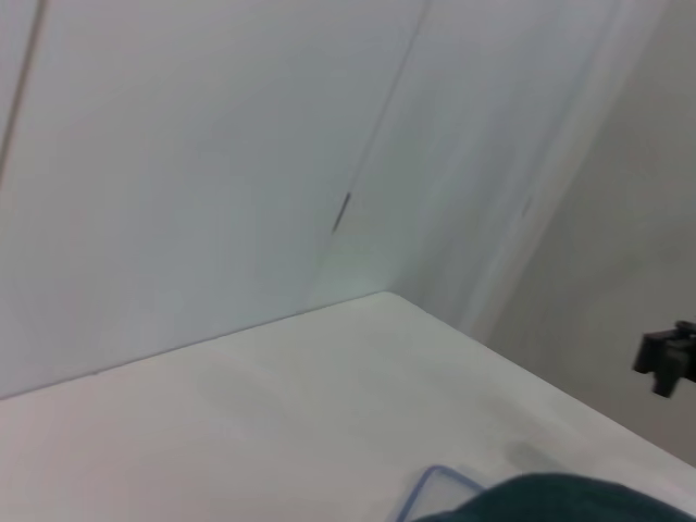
Distance of the surface at [542, 287] from the lens in centimeters? A rough figure will do.
158 cm.
How much more remote from the camera is the surface at [374, 460] than the surface at [30, 402] in centimeters? A rough figure will do.
9 cm.
camera to the surface at [382, 41] distance pls
Answer in centimeters. A rough figure will do.
56 cm.
